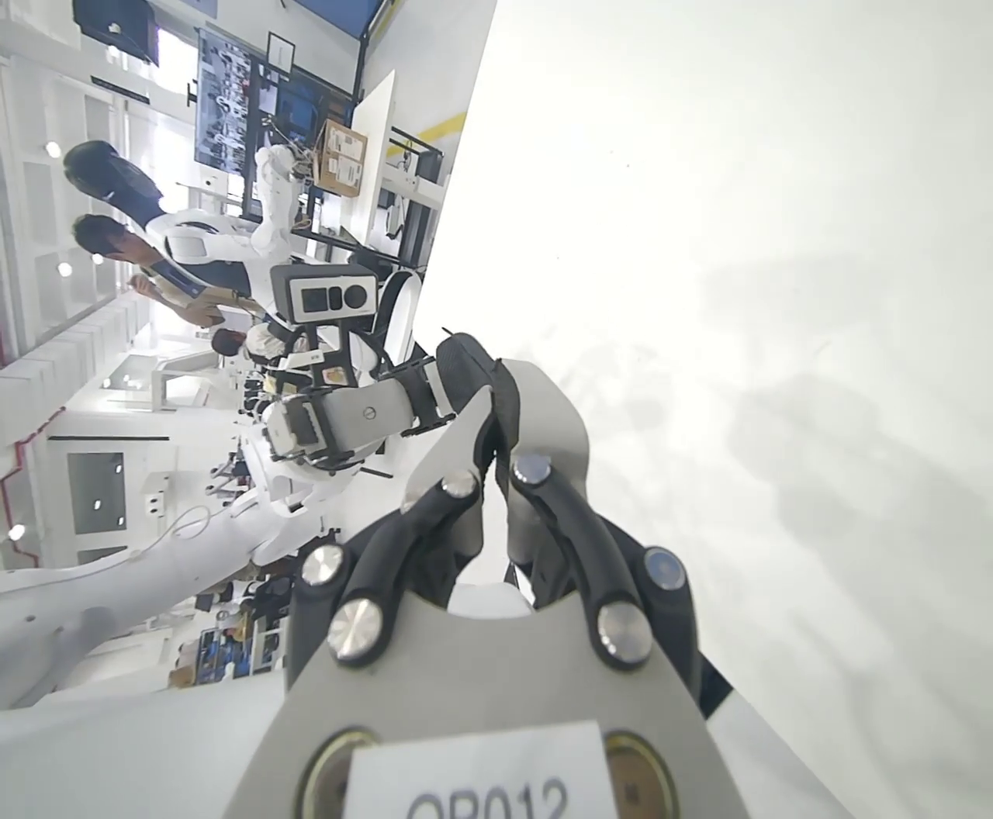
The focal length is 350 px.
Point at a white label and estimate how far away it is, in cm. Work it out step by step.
Pixel: (532, 772)
Opposite edges: (351, 770), (607, 770)
Size in pixels = 607 − 351 = 256 px
Real size ≈ 3.2 cm
Distance from the camera = focal length × real size ÷ size in pixels = 350 × 3.2 ÷ 256 = 4.4 cm
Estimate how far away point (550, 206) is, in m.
0.36
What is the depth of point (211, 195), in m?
3.42
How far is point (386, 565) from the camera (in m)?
0.07
